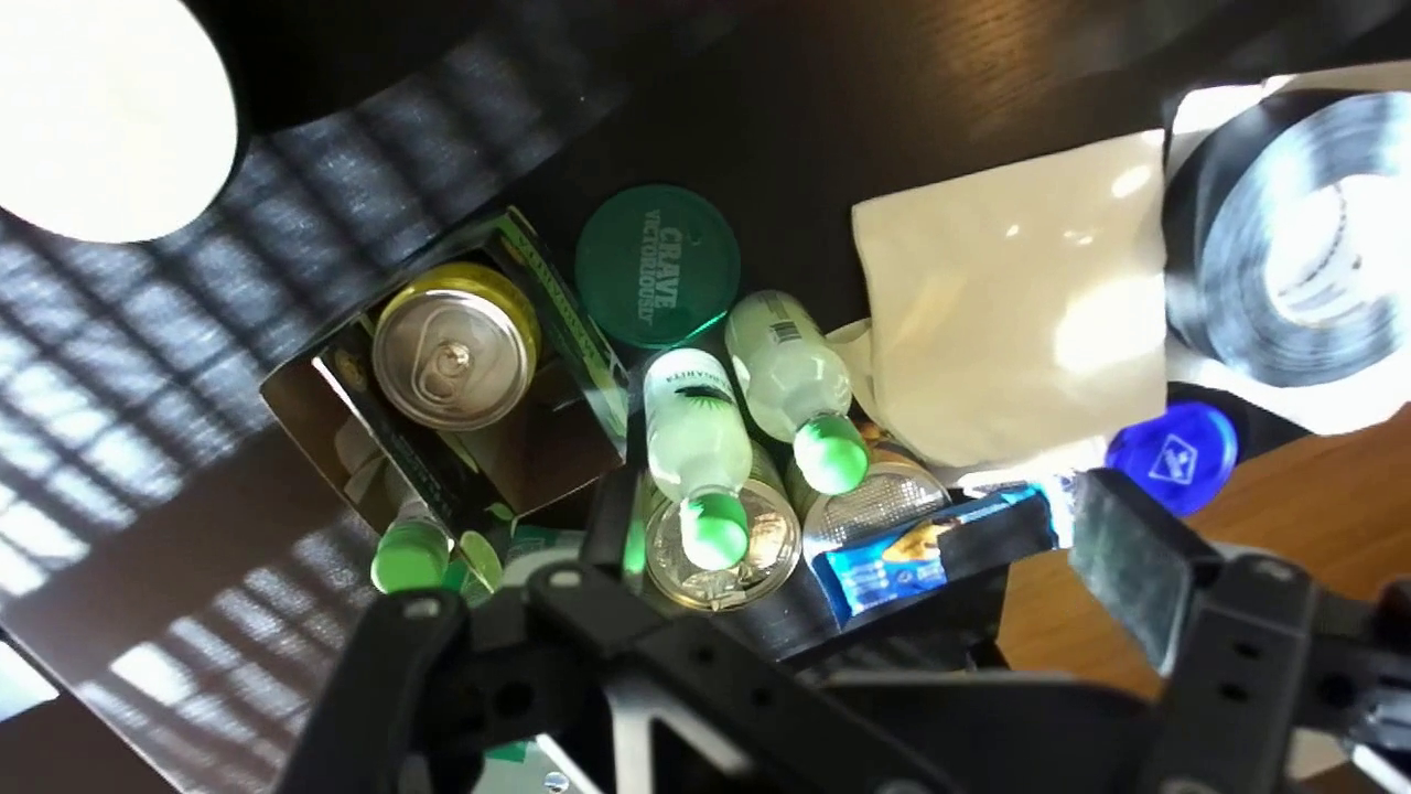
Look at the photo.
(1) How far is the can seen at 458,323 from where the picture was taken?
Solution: 0.284 m
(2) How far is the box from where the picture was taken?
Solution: 0.342 m
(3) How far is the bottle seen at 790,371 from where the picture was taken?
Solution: 0.350 m
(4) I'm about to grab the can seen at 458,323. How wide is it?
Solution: 0.061 m
